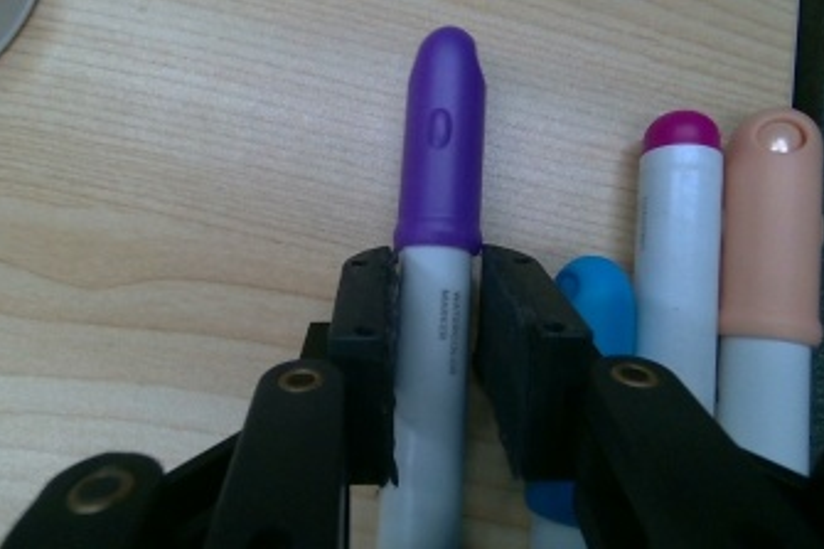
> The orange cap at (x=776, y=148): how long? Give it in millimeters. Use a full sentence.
Judging from the image, the orange cap at (x=776, y=148) is about 47 mm long.
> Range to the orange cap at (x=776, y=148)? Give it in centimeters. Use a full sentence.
In camera coordinates, the orange cap at (x=776, y=148) has a depth of 10.7 cm.
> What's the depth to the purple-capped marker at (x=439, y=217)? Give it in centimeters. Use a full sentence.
The camera is separated from the purple-capped marker at (x=439, y=217) by 8.6 cm.
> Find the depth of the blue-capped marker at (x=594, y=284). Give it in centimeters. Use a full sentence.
The blue-capped marker at (x=594, y=284) has a depth from the camera of 10.1 cm.
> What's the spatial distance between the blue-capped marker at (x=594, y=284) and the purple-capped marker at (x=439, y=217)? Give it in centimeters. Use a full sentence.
The Euclidean distance from the blue-capped marker at (x=594, y=284) to the purple-capped marker at (x=439, y=217) measures 3.6 cm.
